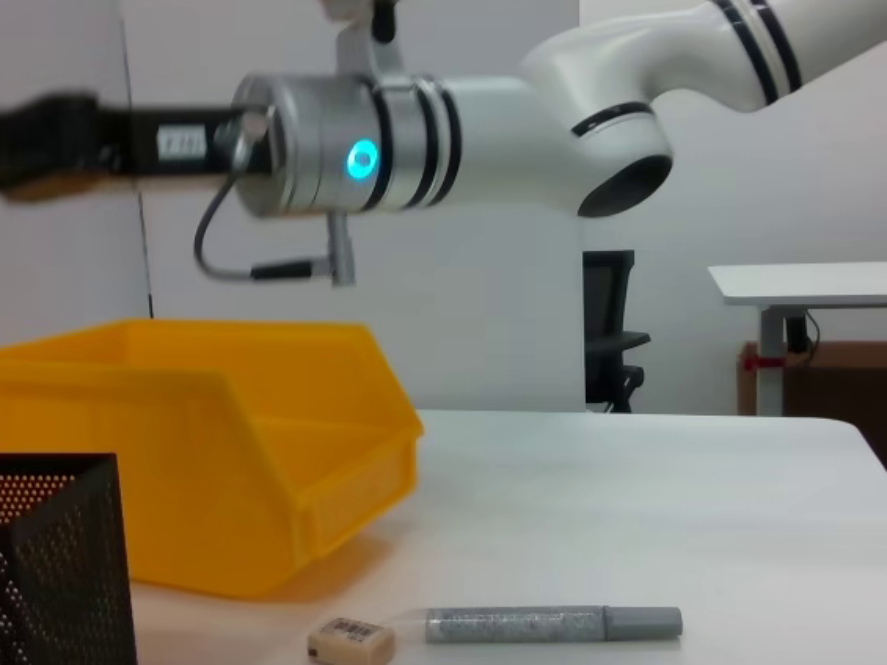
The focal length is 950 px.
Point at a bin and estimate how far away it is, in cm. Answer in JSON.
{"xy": [197, 436], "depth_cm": 45.4}
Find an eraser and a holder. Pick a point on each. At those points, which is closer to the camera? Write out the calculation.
Eraser: at (350, 643), depth ≈ 40.4 cm
Holder: at (0, 595), depth ≈ 29.3 cm
Depths: 29.3 < 40.4
Closer to the camera: holder
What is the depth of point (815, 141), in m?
2.475
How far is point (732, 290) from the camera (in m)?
2.038
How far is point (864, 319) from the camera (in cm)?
253.2
